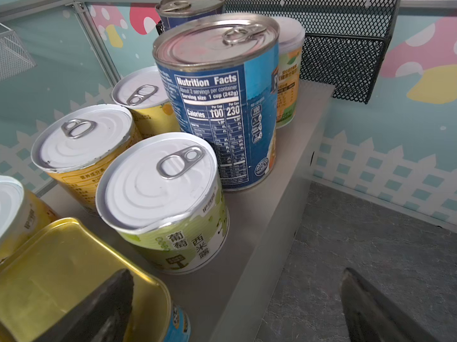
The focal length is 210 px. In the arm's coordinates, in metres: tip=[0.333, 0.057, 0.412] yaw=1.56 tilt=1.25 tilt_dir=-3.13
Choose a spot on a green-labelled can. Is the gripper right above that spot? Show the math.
Green-labelled can: pixel (167, 198)
Spot straight below the gripper: below the picture
Offset right in the picture ≈ -0.038 m
Offset up in the picture ≈ 0.043 m
Picture right, in the arm's axes = (cos(yaw), sin(yaw)) = (cos(1.56), sin(1.56)) = (0.011, 1.000)
Picture up, in the arm's axes = (-sin(yaw), cos(yaw)) = (-1.000, 0.011)
Move = offset right × picture right + offset up × picture up = -0.038 × (0.011, 1.000) + 0.043 × (-1.000, 0.011) = (-0.043, -0.038) m
Target = tip + move = (0.333, 0.057) + (-0.043, -0.038) = (0.290, 0.019) m
Length of the move = √((-0.043)² + (-0.038)²) = 0.057 m
Lined up (within 0.02 m)? 0.057 ≥ 0.02, so no
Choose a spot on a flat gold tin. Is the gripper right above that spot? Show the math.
Flat gold tin: pixel (62, 277)
Spot straight below the gripper: below the picture
Offset right in the picture ≈ -0.088 m
Offset up in the picture ≈ 0.007 m
Picture right, in the arm's axes = (cos(yaw), sin(yaw)) = (cos(1.56), sin(1.56)) = (0.011, 1.000)
Picture up, in the arm's axes = (-sin(yaw), cos(yaw)) = (-1.000, 0.011)
Move = offset right × picture right + offset up × picture up = -0.088 × (0.011, 1.000) + 0.007 × (-1.000, 0.011) = (-0.008, -0.088) m
Target = tip + move = (0.333, 0.057) + (-0.008, -0.088) = (0.325, -0.031) m
Length of the move = √((-0.008)² + (-0.088)²) = 0.088 m
Lined up (within 0.02 m)? 0.088 ≥ 0.02, so no
